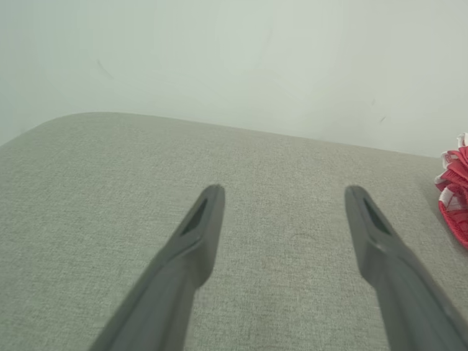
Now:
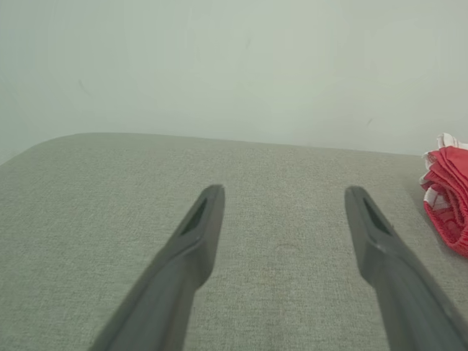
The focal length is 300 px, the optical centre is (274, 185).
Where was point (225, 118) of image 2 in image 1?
[239, 106]
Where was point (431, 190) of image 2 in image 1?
[447, 190]
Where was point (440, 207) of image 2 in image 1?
[453, 208]
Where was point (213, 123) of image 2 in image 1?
[226, 111]
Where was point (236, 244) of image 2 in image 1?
[254, 230]
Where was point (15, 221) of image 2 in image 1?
[33, 194]
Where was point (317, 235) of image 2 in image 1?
[333, 227]
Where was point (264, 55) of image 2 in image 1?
[282, 46]
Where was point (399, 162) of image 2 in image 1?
[412, 162]
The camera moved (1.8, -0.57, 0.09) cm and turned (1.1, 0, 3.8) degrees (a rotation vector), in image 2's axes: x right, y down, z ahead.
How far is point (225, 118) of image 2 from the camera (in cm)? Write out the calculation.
Same point in image 1: (239, 106)
Lens distortion: small
Without the rotation = (239, 106) rotated by (-1.1, 0, -3.8) degrees = (234, 115)
Parallax in x = 234 - 225 = 9 px, too small to triangulate
Depth by eye ≈ 63.1 cm
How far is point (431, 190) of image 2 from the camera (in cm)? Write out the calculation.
Same point in image 1: (447, 190)
Lens distortion: small
Without the rotation = (447, 190) rotated by (-1.1, 0, -3.8) degrees = (447, 184)
Parallax in x = 447 - 431 = 16 px
Pixels from centre = 447 - 274 = 173 px
Depth = (focal length · move right - pixels from centre · move ahead) / parallax = (300 · 1.8 - 173 · 0.09) / 16 = (540 - 15.57) / 16 = 524.43 / 16 = 32.8 cm
